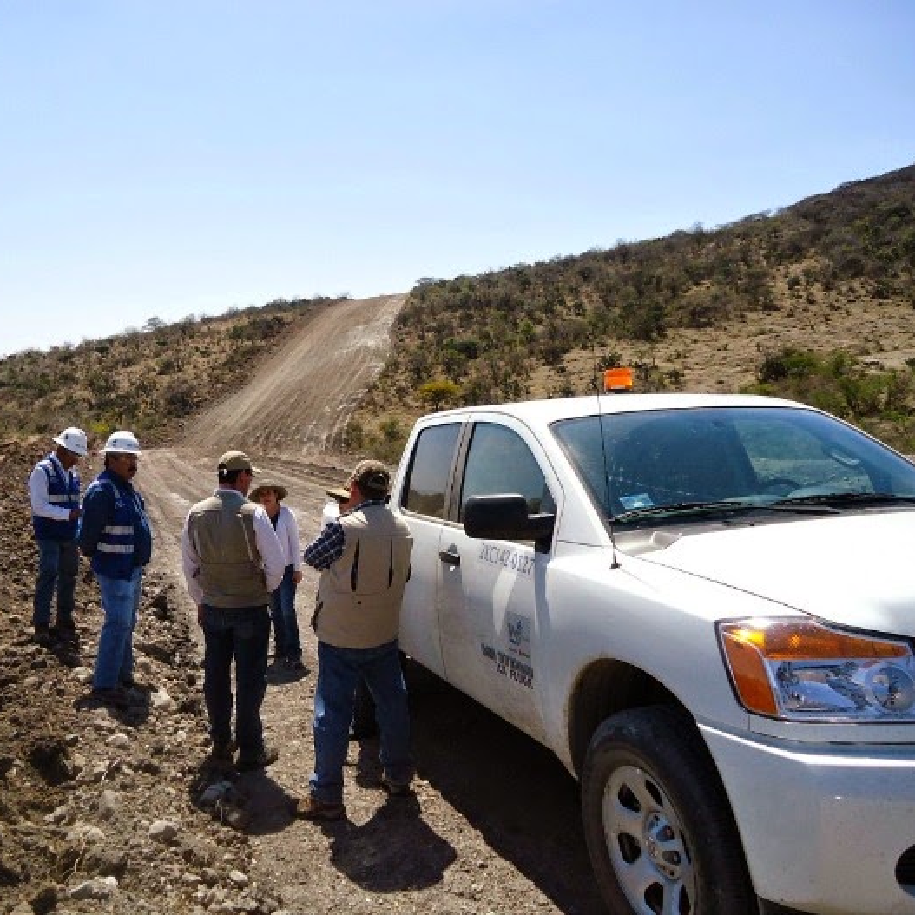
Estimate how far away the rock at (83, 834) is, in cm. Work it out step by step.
Endpoints: (69, 829), (105, 839)
Real span ≈ 16.6 cm
Apparent span = sqrt((105 - 69)^2 + (839 - 829)^2) = 37 px
Focal length ≈ 960 px
Distance = focal length * real span / apparent span = 960 * 16.6 / 37 = 430.7 cm
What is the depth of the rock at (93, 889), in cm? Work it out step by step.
Endpoints: (69, 888), (118, 887)
Real span ≈ 18.9 cm
Apparent span = sqrt((118 - 69)^2 + (888 - 887)^2) = 49 px
Distance = focal length * real span / apparent span = 960 * 18.9 / 49 = 370.3 cm
